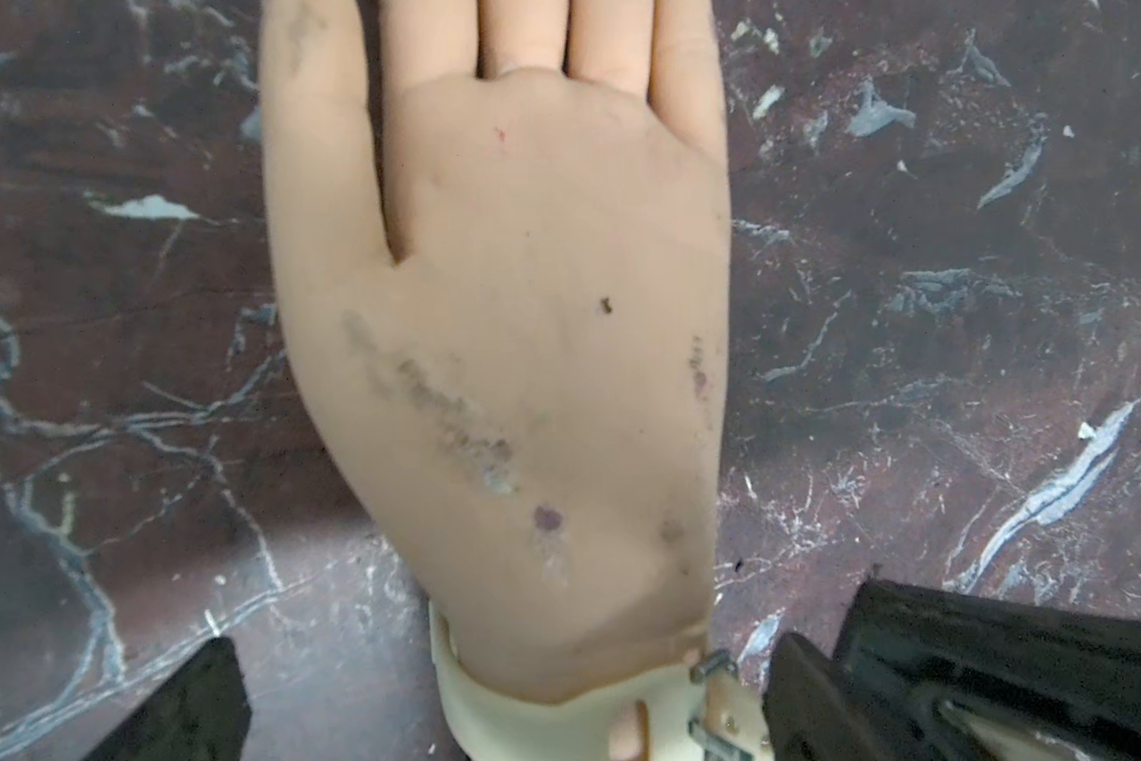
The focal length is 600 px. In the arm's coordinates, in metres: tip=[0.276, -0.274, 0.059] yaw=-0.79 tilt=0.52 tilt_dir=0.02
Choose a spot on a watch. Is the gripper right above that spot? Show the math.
Watch: pixel (574, 735)
Spot straight below the gripper: (500, 656)
Gap right in the image ~ 0.012 m
Gap up in the image ~ -0.015 m
Image right, in the arm's axes = (cos(yaw), sin(yaw)) = (cos(-0.79), sin(-0.79)) = (0.704, -0.710)
Image up, in the arm's axes = (-sin(yaw), cos(yaw)) = (0.710, 0.704)
Move = gap right * image right + gap up * image up = 0.012 * (0.704, -0.710) + (-0.015) * (0.710, 0.704) = (-0.002, -0.019) m
Target = tip + move = (0.276, -0.274) + (-0.002, -0.019) = (0.274, -0.293) m
Distance to move = sqrt((-0.002)**2 + (-0.019)**2) = 0.019 m
Lined up (within 0.02 m)? 0.019 < 0.02, so yes
